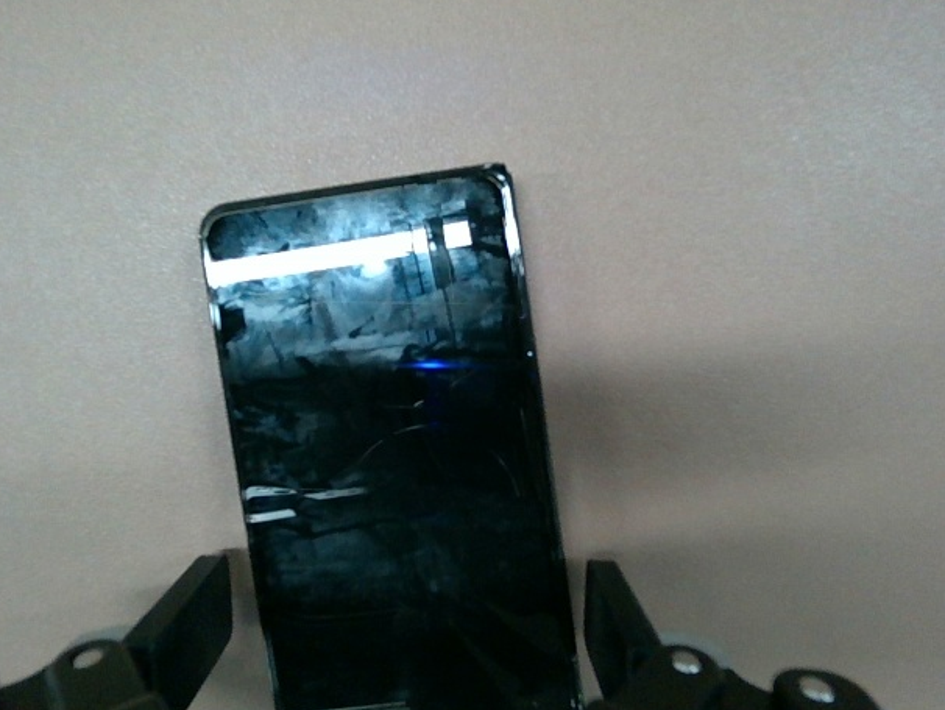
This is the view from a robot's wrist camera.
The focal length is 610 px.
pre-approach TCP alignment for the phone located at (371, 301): 1 centimeter to the left, 7 centimeters up
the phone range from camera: 13 centimeters
